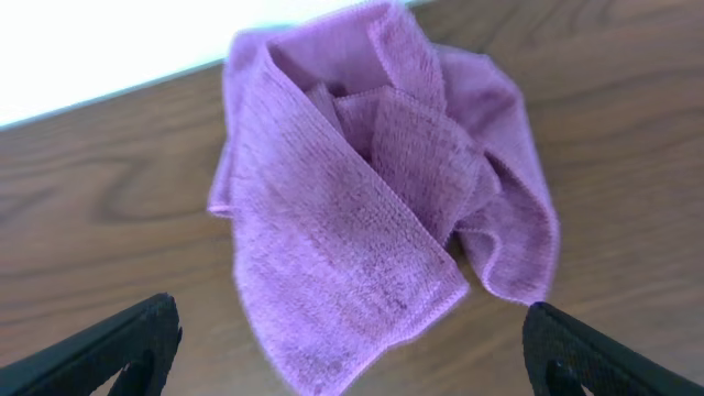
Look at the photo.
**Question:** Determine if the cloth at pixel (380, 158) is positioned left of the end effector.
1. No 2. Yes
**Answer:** 1. No

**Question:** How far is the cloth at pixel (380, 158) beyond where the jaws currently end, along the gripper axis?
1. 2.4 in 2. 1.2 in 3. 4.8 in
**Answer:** 3. 4.8 in

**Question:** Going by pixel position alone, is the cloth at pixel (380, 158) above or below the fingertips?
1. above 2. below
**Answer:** 1. above

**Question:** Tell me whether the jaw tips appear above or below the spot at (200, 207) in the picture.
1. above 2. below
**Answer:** 2. below

